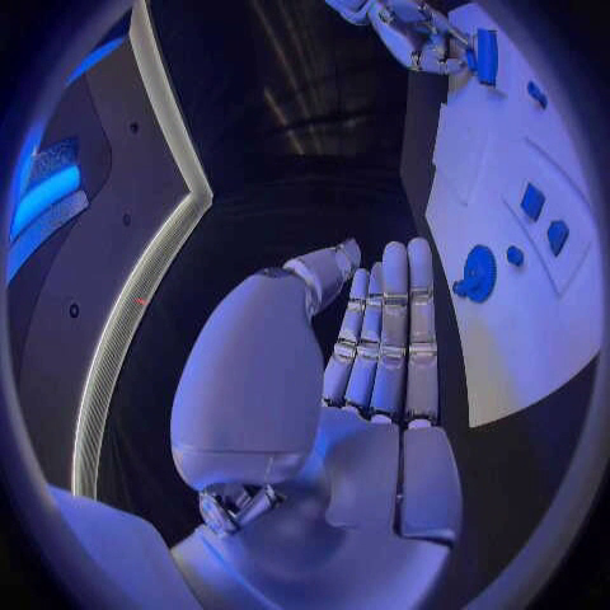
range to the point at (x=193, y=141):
121.8cm
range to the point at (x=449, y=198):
23.1cm
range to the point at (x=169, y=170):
110.7cm
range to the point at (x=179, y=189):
117.6cm
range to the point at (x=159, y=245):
99.2cm
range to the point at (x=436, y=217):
29.6cm
